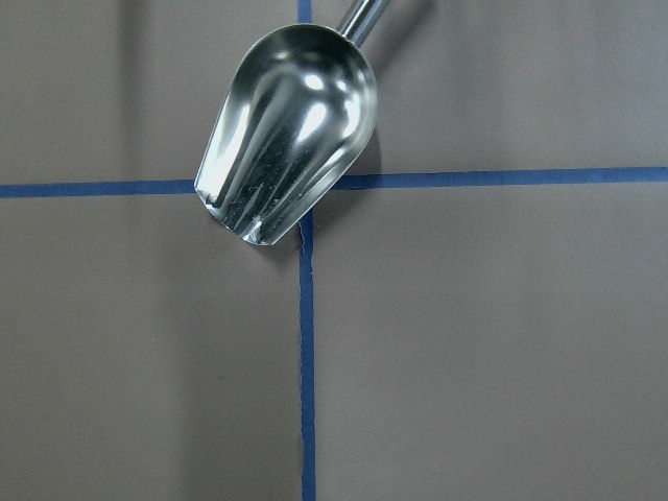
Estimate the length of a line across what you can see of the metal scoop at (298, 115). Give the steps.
Real size ~ 14.8 cm
Opposite edges: (244, 239), (335, 31)
Apparent size = sqrt((335 - 244)**2 + (239 - 31)**2) = 227 px
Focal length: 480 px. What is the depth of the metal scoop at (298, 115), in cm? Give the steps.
Distance = focal length * real size / apparent size = 480 * 14.8 / 227 = 31.3 cm
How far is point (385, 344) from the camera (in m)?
0.34
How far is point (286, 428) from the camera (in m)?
0.34
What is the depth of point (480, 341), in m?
0.33
